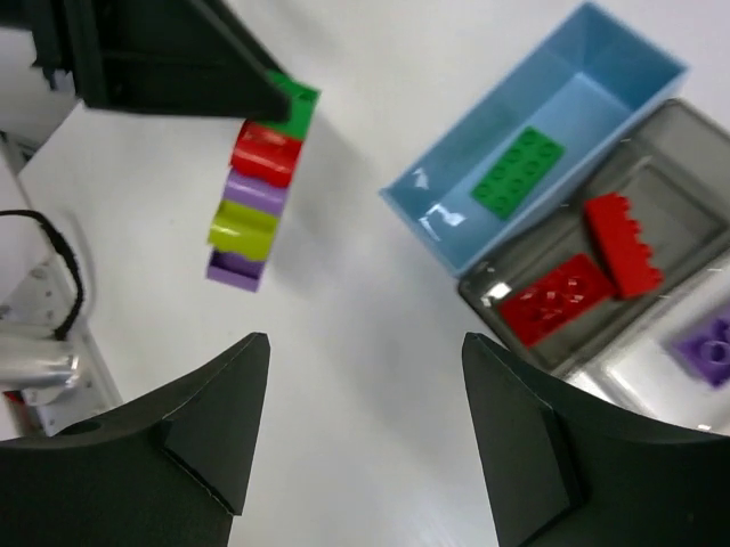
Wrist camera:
From the camera's perspective, if the gripper moves sideways to knock the purple brick located at column 252, row 193 aside, is the gripper side farthest from the purple brick located at column 252, row 193 its right or left?

right

From the camera's view, which side of the purple brick located at column 252, row 193 should you push, left or right, to slide it away from the green brick located at column 533, row 154?

right

Which side of the green brick located at column 533, row 154 needs a block so the green lego located at column 242, row 230 can't slide sideways into it, right or left, from the camera's view?

left

